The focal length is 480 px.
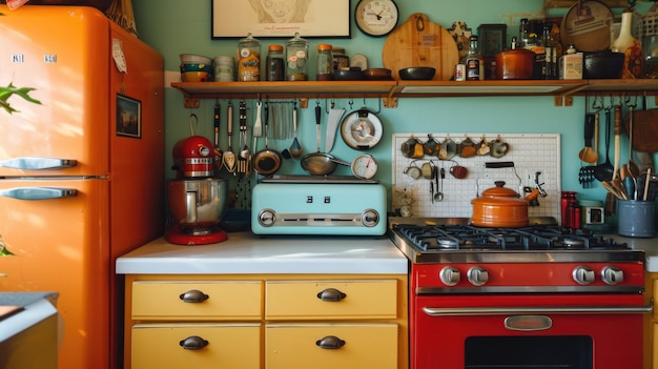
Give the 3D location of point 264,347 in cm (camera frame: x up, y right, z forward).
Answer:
(-58, -23, 172)

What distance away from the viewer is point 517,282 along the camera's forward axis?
168 cm

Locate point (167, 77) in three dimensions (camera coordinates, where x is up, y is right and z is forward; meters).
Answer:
(0.54, -0.81, 2.41)

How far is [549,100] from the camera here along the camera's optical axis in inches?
95.9

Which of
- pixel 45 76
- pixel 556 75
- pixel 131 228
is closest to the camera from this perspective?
pixel 45 76

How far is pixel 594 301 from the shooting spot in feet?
5.49

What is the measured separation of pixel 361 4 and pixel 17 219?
1.77m

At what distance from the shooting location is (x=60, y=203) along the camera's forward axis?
1.63m

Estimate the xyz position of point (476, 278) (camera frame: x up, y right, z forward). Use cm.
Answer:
(-32, 50, 165)

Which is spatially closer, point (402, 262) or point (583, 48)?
point (402, 262)

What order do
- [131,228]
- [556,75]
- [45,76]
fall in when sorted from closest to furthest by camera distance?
1. [45,76]
2. [131,228]
3. [556,75]

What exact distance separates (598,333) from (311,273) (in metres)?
1.02

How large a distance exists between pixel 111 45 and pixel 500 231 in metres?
1.68

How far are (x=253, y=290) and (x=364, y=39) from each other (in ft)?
4.59

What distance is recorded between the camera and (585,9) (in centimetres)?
239

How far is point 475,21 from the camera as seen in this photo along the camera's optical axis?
2.44 meters

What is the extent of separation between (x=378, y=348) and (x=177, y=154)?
1.16 m

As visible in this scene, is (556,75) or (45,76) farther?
(556,75)

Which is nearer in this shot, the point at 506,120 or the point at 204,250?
the point at 204,250

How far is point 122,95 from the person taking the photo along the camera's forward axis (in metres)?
1.83

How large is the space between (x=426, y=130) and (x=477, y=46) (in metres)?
0.49

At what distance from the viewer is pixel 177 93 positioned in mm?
2426

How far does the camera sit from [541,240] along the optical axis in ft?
5.88
